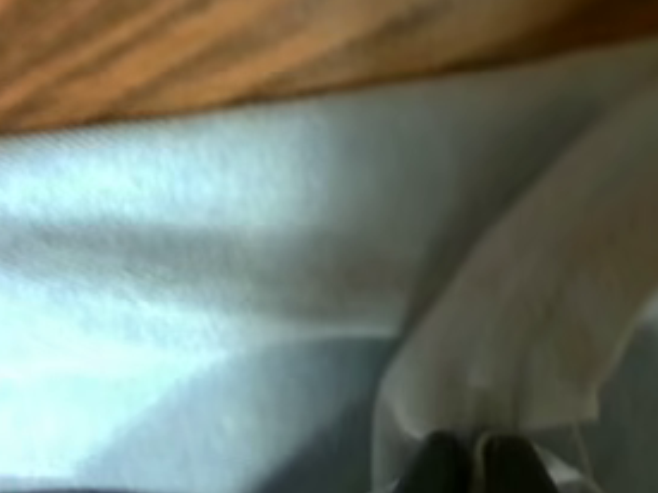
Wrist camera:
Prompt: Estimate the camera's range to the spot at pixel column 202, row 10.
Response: 10.9 cm

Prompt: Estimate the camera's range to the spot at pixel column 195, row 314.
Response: 12.6 cm

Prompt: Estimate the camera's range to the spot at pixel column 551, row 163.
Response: 10.1 cm

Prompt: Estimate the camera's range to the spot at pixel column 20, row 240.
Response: 12.9 cm

